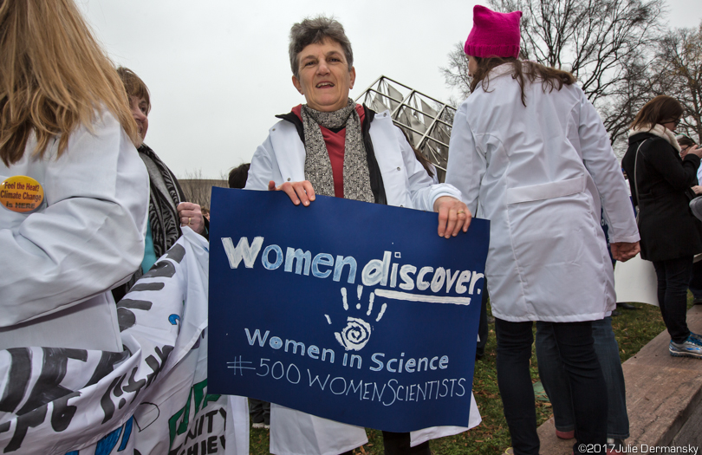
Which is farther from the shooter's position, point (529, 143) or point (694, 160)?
point (694, 160)

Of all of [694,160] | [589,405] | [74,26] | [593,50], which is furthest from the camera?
[593,50]

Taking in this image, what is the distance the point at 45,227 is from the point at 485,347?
14.7ft

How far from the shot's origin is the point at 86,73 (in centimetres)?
120

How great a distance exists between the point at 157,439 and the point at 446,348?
40.3 inches

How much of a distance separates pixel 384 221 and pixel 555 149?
101 cm

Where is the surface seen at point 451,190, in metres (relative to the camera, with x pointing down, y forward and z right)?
(-0.14, 1.79, 0.39)

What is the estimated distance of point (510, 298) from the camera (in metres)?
2.15

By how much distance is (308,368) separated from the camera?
5.54 feet

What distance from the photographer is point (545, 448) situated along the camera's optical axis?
8.04ft

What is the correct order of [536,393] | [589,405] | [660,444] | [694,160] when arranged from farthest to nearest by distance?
[694,160] → [536,393] → [660,444] → [589,405]

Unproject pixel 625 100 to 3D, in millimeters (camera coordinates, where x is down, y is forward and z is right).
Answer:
(-6161, 22484, 13265)

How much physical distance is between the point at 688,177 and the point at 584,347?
240cm

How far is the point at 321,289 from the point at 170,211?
2.76ft

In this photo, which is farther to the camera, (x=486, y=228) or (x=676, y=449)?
(x=676, y=449)

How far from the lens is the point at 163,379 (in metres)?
1.55

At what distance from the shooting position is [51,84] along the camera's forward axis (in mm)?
1104

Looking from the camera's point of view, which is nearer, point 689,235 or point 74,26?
point 74,26

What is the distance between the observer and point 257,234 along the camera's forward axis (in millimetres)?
1694

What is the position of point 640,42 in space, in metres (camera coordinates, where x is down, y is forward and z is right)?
(-8.76, 21.97, 13.70)

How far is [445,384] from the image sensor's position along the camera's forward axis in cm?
173

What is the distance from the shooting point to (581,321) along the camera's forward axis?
6.74 ft

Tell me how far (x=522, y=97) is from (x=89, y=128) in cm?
182
